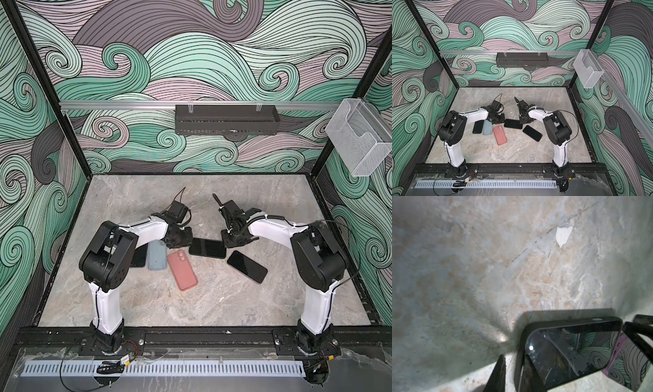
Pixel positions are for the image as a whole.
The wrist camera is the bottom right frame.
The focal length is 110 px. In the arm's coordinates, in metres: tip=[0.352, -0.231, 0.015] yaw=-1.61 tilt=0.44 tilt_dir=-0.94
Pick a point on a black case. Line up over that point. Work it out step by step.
Black case: pixel (570, 323)
Going straight down, the gripper lands at: (509, 353)
Offset right in the image ≈ 0.059 m
Offset up in the image ≈ 0.022 m
Image right, in the arm's axes = (cos(yaw), sin(yaw)) = (cos(-1.61), sin(-1.61)) = (-0.039, -0.999)
Image up, in the arm's axes = (-sin(yaw), cos(yaw)) = (0.999, -0.039)
Move = offset right * image right + offset up * image up = 0.059 * (-0.039, -0.999) + 0.022 * (0.999, -0.039) = (0.020, -0.060) m
Target = tip + move = (0.352, -0.231) + (0.020, -0.060) = (0.372, -0.291) m
Distance to move = sqrt(0.020^2 + (-0.060)^2) = 0.063 m
Lined up before the move (within 0.02 m)? 0.063 >= 0.02, so no
